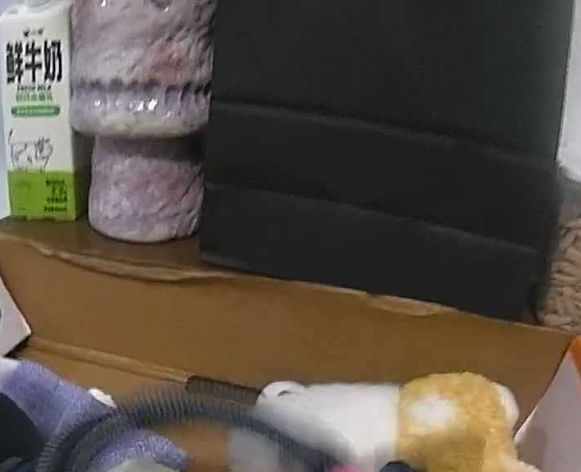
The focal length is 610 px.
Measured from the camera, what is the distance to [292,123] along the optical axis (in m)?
0.438

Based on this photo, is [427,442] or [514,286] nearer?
[427,442]

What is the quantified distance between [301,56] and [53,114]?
24.4 cm

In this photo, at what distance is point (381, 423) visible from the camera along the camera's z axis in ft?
0.743

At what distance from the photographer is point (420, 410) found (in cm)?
22.6

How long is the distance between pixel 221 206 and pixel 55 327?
0.585 feet

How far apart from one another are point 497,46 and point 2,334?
35.5 cm

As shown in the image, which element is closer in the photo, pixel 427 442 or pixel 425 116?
pixel 427 442

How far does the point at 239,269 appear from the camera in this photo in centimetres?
48.5

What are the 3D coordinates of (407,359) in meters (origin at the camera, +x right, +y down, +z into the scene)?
(0.057, 0.058, 0.284)

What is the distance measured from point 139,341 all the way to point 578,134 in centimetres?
39.2

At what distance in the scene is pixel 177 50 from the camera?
0.459 metres

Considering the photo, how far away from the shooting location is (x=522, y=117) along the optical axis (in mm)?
380

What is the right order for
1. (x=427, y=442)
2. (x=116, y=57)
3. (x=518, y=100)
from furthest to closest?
(x=116, y=57) > (x=518, y=100) > (x=427, y=442)

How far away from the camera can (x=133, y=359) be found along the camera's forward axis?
0.326 meters

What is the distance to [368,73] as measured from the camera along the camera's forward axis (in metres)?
0.412

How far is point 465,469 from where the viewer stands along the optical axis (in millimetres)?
199

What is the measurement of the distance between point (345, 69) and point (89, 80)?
0.664ft

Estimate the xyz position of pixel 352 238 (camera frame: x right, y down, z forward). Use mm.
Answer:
(45, 1, 446)

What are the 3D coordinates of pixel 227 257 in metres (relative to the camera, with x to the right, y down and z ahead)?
(-0.049, 0.017, 0.481)

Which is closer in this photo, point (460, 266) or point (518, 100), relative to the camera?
point (518, 100)

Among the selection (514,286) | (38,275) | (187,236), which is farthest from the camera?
(187,236)

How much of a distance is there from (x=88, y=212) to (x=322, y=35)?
29.8 centimetres
